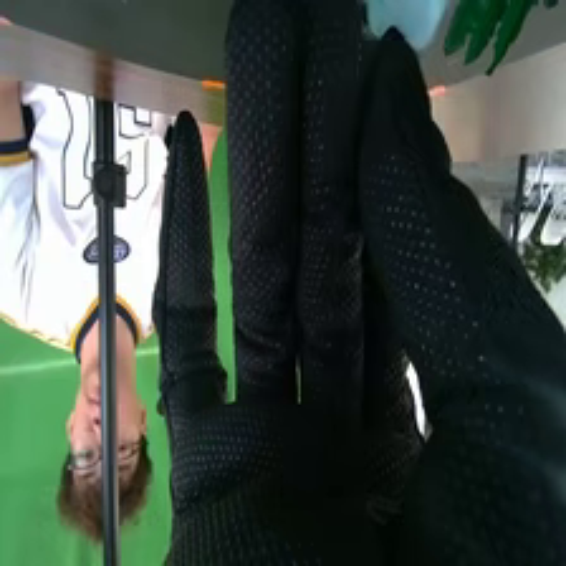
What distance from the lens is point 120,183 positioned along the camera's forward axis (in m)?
0.364

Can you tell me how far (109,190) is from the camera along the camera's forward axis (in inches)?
13.85

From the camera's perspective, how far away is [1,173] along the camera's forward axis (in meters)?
0.588

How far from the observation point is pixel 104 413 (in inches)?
14.93
